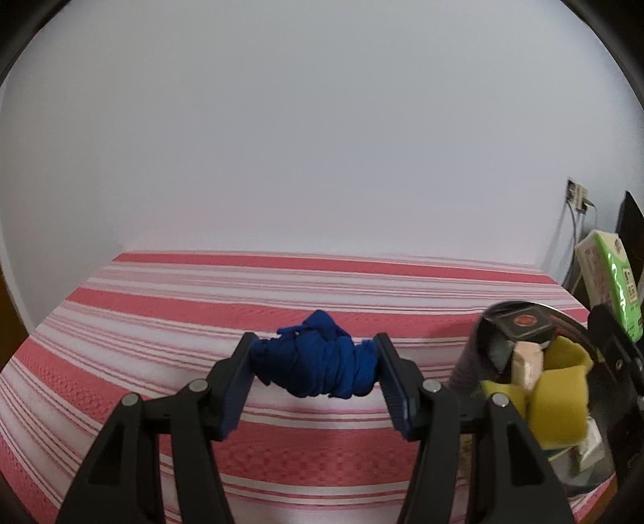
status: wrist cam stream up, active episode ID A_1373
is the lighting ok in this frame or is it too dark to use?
Fairly even, bright enough
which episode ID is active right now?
The active episode ID is A_1373.
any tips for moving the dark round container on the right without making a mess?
Keep it upright and move it slowly so the loose items inside don't spill out.
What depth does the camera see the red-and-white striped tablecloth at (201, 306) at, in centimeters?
33.0 centimetres
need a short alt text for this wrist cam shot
Black gripper holding a bundled blue cloth above a red-and-white striped tabletop.
